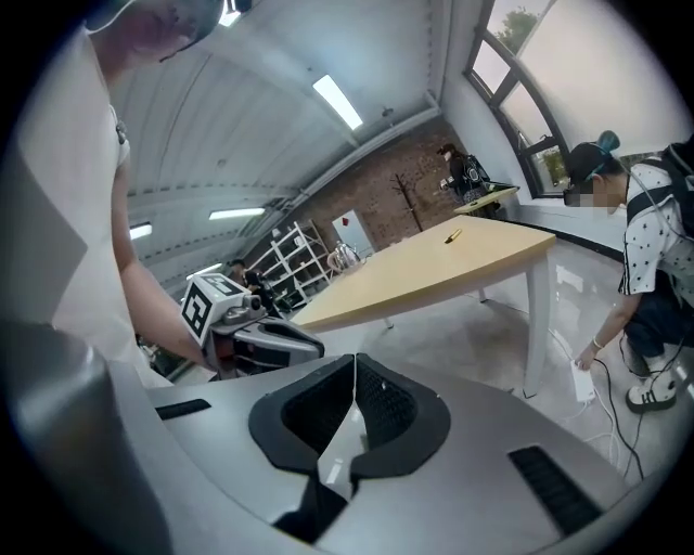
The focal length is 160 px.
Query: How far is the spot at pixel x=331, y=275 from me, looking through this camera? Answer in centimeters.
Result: About 383.4 cm.
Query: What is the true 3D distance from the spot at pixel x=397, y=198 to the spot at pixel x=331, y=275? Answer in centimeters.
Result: About 223.0 cm.
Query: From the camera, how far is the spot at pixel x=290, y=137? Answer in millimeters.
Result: About 1860 mm.
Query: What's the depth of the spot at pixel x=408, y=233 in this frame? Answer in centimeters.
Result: About 324.6 cm.
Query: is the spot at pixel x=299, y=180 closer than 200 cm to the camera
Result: No.
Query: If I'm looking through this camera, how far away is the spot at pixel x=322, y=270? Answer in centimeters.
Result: About 353.0 cm.
